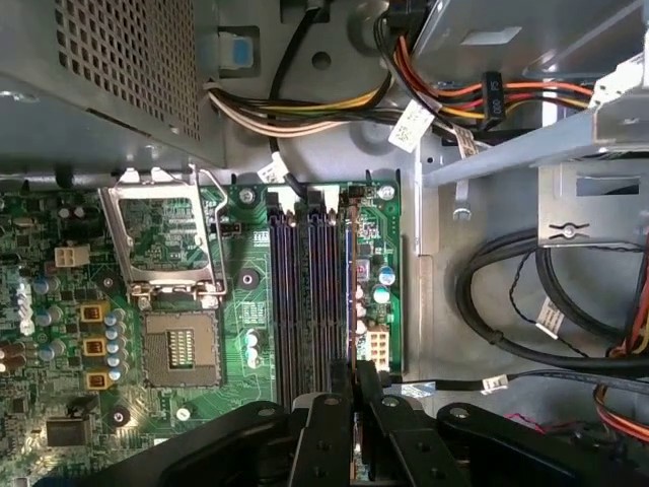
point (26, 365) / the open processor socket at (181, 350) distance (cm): 8.7
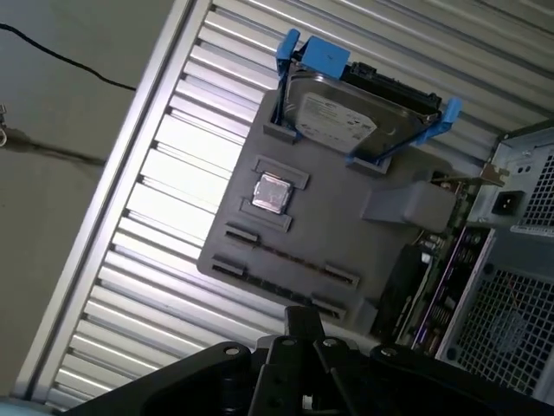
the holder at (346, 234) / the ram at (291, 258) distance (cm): 6.4
